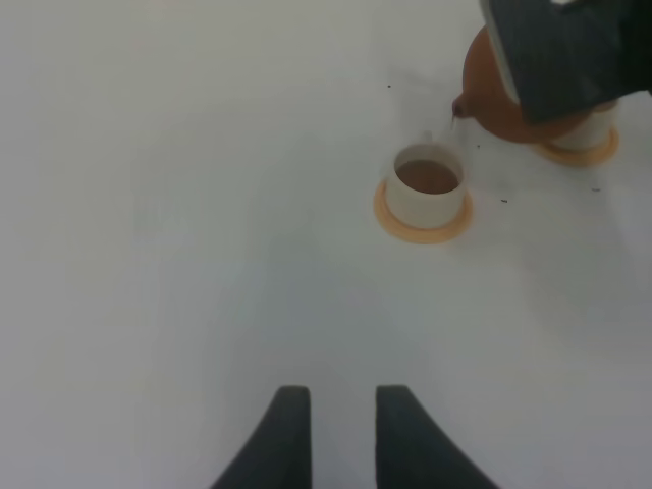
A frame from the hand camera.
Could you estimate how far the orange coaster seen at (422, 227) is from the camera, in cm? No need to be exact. 39 cm
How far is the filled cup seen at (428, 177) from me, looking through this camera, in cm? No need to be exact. 39 cm
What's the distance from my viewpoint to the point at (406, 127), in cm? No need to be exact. 45 cm
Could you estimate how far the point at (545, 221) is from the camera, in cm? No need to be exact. 40 cm
